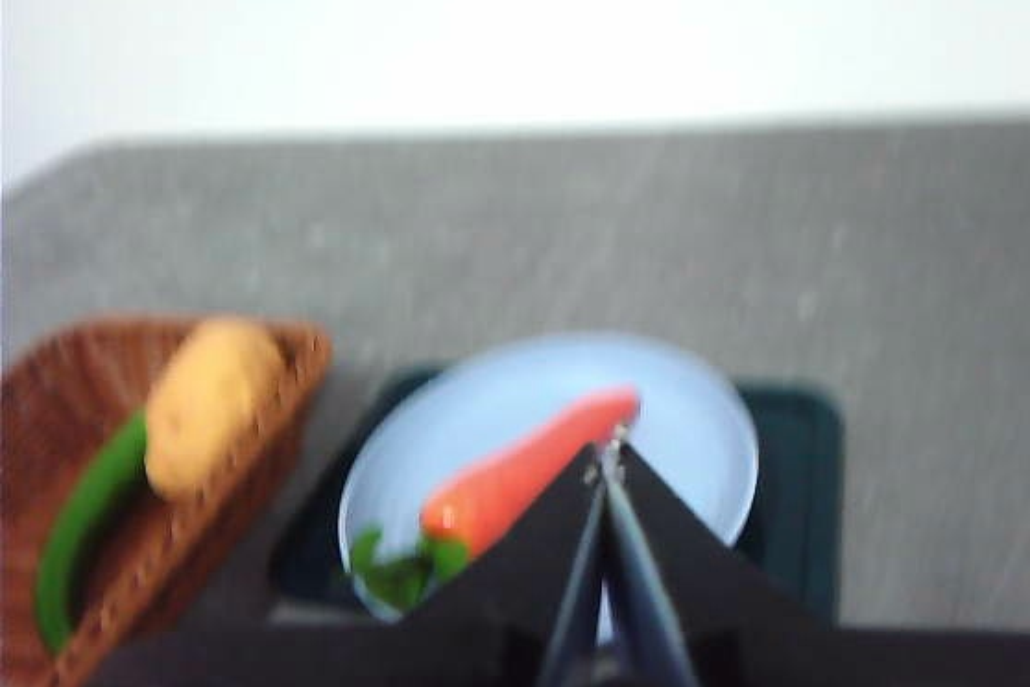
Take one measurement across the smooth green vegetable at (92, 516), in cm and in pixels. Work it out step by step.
True size: about 11.1 cm
Endpoints: (39, 624), (143, 414)
Size in pixels = sqrt((143 - 39)^2 + (624 - 414)^2) = 234 px
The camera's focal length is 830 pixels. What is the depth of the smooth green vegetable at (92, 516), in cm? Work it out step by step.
Distance from the camera = focal length * true size / size in pixels = 830 * 11.1 / 234 = 39.4 cm
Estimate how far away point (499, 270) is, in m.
0.618
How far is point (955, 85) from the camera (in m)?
0.709
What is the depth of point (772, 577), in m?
0.362
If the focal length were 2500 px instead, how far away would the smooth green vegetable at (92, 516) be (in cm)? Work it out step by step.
Distance from the camera = focal length * true size / size in pixels = 2500 * 11.1 / 234 = 118.6 cm
